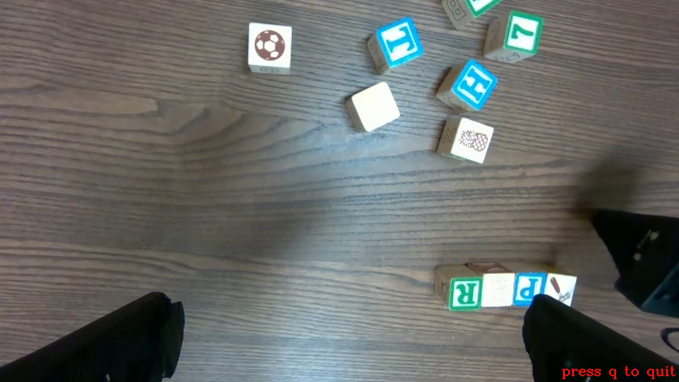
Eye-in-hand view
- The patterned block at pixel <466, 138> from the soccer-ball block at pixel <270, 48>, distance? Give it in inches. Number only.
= 6.6
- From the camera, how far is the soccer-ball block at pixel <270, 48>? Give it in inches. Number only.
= 9.8
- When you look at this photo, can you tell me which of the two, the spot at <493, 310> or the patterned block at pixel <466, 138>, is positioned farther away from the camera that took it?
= spot at <493, 310>
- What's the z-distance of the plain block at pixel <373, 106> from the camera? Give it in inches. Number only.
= 10.4
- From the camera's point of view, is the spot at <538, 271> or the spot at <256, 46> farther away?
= spot at <538, 271>
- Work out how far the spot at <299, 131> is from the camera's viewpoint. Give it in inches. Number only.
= 11.4
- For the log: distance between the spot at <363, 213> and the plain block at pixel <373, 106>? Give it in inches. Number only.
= 3.7
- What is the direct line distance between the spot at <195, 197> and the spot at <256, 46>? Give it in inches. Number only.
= 5.1
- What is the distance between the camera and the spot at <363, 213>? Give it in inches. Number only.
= 12.1
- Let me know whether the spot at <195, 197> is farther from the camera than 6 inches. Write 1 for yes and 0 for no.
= 1
